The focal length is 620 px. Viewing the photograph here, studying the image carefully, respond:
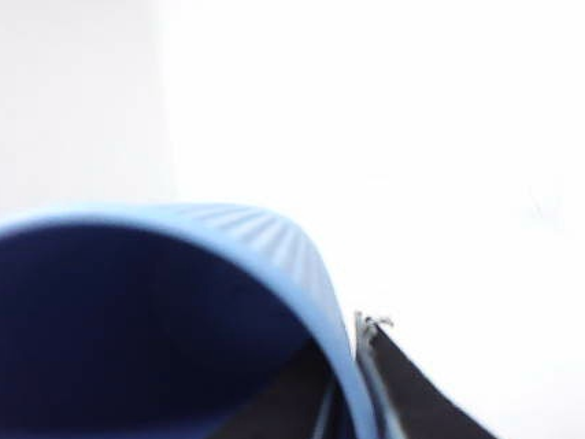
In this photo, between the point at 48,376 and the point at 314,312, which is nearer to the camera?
the point at 314,312

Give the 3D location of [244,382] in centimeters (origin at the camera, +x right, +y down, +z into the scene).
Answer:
(-1.5, 5.2, 20.1)

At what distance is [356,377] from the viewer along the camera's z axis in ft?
0.321

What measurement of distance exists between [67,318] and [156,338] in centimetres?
3.7

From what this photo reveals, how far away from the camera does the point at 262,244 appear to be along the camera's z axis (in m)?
0.175

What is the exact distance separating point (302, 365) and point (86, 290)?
0.082 metres

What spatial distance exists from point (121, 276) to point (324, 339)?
0.318 feet

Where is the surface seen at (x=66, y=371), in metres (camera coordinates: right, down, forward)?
(-0.056, 0.038, 0.161)

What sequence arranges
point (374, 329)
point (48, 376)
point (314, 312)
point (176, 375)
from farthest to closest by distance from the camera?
1. point (176, 375)
2. point (48, 376)
3. point (374, 329)
4. point (314, 312)

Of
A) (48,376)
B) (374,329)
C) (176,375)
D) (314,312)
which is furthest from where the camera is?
(176,375)

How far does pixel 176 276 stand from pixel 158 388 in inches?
1.33

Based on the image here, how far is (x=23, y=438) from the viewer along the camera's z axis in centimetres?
14.5

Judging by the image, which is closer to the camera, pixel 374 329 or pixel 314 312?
pixel 314 312

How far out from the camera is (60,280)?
0.157 m

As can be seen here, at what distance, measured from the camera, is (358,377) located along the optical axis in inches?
3.85

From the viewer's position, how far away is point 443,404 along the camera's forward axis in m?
0.092

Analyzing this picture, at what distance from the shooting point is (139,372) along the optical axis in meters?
0.183

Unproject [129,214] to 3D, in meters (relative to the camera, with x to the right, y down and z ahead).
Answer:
(-0.027, -0.001, 0.107)

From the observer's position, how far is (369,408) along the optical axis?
9.8cm

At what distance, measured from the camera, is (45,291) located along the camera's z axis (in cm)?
15.2

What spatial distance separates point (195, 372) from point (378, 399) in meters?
0.113
